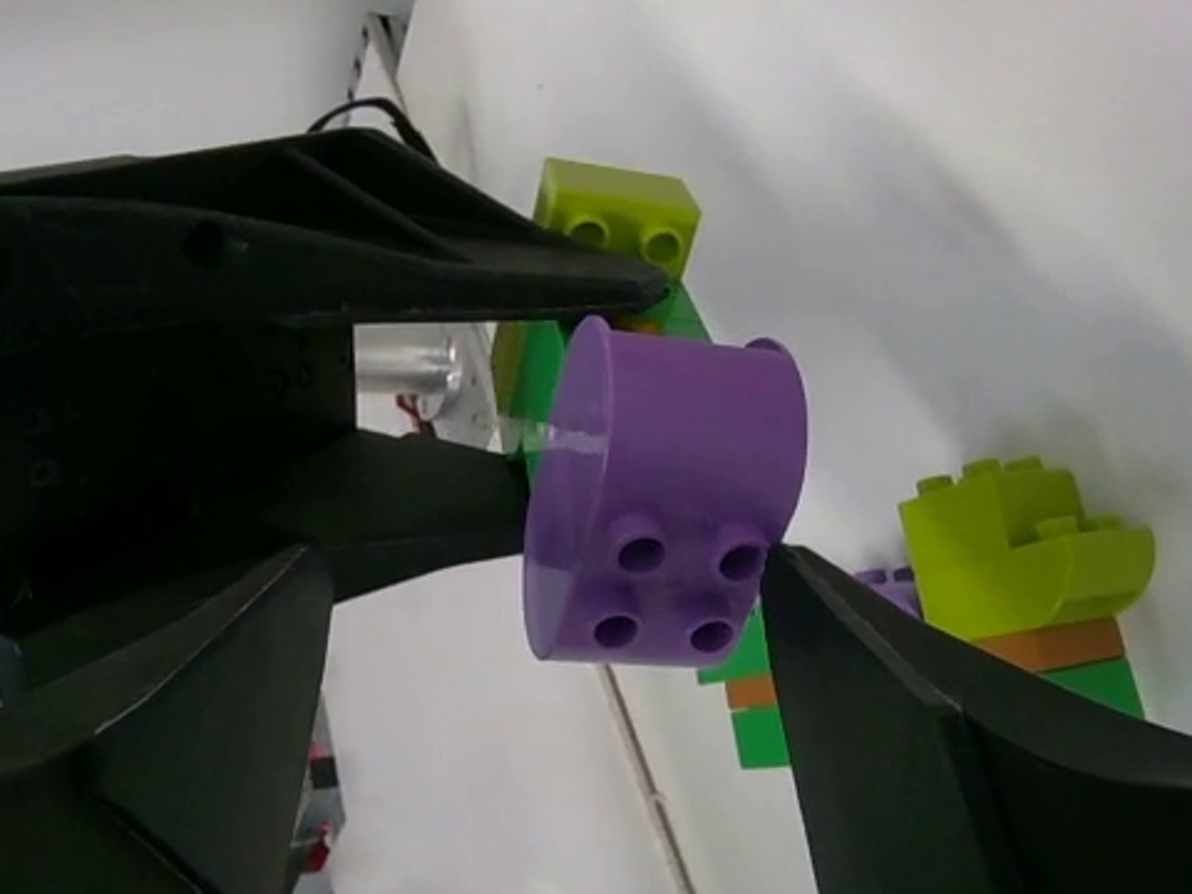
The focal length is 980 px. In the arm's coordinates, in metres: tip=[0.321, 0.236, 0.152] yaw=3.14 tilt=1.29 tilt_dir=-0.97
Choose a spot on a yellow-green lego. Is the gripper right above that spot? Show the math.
Yellow-green lego: pixel (1002, 537)
Where the gripper would land: (1186, 533)
Offset right in the image ≈ -0.027 m
Offset up in the image ≈ -0.001 m
Image right, in the arm's axes = (cos(yaw), sin(yaw)) = (cos(3.14), sin(3.14)) = (-1.000, 0.002)
Image up, in the arm's axes = (-sin(yaw), cos(yaw)) = (-0.002, -1.000)
Move = offset right × image right + offset up × image up = -0.027 × (-1.000, 0.002) + (-0.001) × (-0.002, -1.000) = (0.027, 0.001) m
Goal = tip + move = (0.321, 0.236) + (0.027, 0.001) = (0.348, 0.237) m
Distance to move = √(0.027² + 0.001²) = 0.027 m
Lined up (within 0.02 m)? 0.027 ≥ 0.02, so no
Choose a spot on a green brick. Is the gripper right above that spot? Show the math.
Green brick: pixel (758, 728)
Where the gripper would land: (1186, 533)
Offset right in the image ≈ -0.125 m
Offset up in the image ≈ -0.067 m
Image right, in the arm's axes = (cos(yaw), sin(yaw)) = (cos(3.14), sin(3.14)) = (-1.000, 0.002)
Image up, in the arm's axes = (-sin(yaw), cos(yaw)) = (-0.002, -1.000)
Move = offset right × image right + offset up × image up = -0.125 × (-1.000, 0.002) + (-0.067) × (-0.002, -1.000) = (0.125, 0.067) m
Goal = tip + move = (0.321, 0.236) + (0.125, 0.067) = (0.446, 0.303) m
Distance to move = √(0.125² + 0.067²) = 0.142 m
Lined up (within 0.02 m)? 0.142 ≥ 0.02, so no
